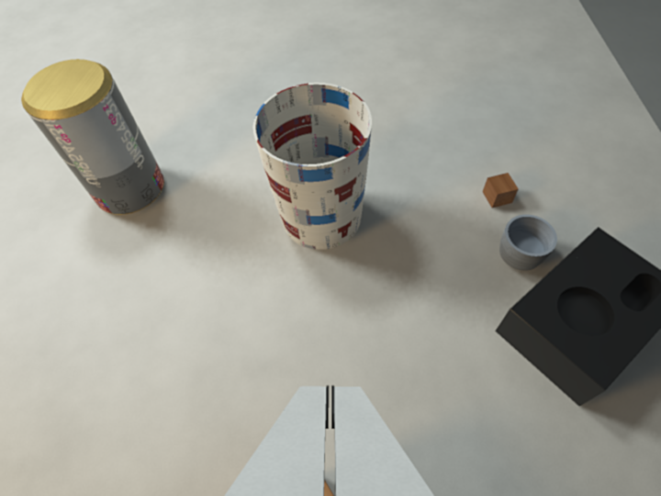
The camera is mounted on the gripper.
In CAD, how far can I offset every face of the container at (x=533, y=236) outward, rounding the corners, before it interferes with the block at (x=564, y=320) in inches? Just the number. 0.5
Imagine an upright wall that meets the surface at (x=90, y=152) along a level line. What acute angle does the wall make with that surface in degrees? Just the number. 0
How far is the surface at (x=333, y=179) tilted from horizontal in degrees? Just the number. 88
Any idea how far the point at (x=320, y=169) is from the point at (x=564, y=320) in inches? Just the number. 7.8
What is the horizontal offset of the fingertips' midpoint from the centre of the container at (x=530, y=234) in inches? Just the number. 9.0
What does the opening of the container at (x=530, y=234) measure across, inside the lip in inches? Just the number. 1.4
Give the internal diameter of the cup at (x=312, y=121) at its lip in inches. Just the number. 3.1
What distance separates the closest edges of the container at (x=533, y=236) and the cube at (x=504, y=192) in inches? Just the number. 1.2
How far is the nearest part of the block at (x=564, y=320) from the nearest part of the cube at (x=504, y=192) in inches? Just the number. 2.7
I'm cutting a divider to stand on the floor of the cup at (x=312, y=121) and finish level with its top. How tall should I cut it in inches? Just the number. 4.2
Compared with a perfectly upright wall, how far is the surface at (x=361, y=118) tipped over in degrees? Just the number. 2
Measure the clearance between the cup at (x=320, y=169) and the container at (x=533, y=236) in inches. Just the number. 4.6
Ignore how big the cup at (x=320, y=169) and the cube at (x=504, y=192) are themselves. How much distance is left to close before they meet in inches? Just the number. 4.4
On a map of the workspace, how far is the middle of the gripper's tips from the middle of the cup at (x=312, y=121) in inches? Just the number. 8.5
